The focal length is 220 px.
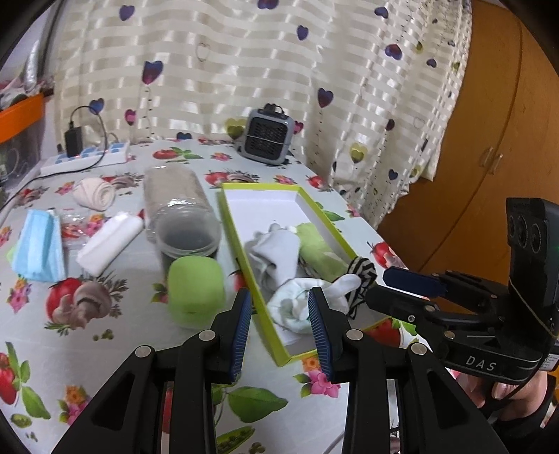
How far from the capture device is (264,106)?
1.861 feet

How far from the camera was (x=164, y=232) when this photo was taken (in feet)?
0.627

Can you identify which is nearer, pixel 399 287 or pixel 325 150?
pixel 399 287

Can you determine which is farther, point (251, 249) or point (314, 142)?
point (314, 142)

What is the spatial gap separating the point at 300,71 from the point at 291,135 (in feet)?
0.800

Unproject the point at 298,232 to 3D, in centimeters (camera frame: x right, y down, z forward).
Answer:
(2.6, 0.8, 29.1)

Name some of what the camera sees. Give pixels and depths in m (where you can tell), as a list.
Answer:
- blue face mask (39, 245)
- beige sock roll (94, 192): 0.231 m
- small grey heater (266, 136): 0.496 m
- white cloth roll (110, 242): 0.205 m
- green-lidded jar (196, 291): 0.155 m

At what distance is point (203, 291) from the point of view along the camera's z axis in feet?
0.516

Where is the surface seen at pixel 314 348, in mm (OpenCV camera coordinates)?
(37, 126, 198)

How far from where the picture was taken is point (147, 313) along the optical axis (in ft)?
0.581

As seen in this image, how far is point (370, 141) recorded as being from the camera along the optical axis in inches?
27.81

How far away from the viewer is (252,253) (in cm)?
22.5

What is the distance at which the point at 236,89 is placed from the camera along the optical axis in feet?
1.662

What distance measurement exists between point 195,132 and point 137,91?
0.220 metres

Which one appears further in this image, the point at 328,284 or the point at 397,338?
the point at 397,338

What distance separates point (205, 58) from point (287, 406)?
2.177ft

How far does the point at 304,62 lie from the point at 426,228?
85.6 centimetres

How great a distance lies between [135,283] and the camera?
0.648ft
